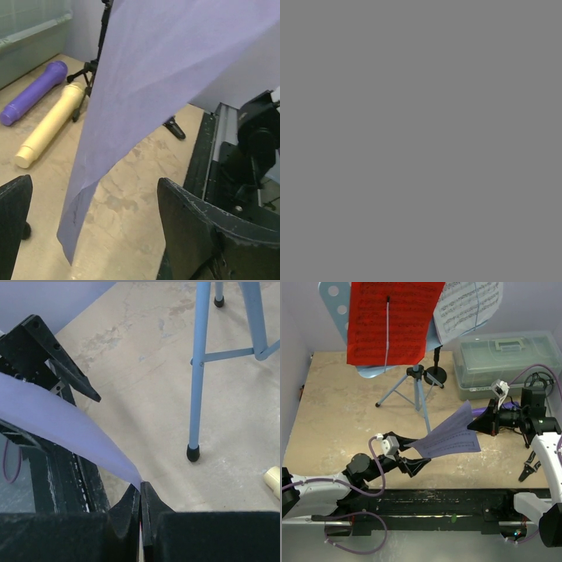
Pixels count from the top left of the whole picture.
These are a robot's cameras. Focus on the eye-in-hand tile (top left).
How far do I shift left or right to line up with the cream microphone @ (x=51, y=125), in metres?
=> left 0.085 metres
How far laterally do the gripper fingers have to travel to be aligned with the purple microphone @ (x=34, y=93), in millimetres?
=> left 134 millimetres
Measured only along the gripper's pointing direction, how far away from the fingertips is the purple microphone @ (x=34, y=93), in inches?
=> approximately 12.4 inches
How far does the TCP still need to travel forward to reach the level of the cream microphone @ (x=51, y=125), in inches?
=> approximately 8.7 inches
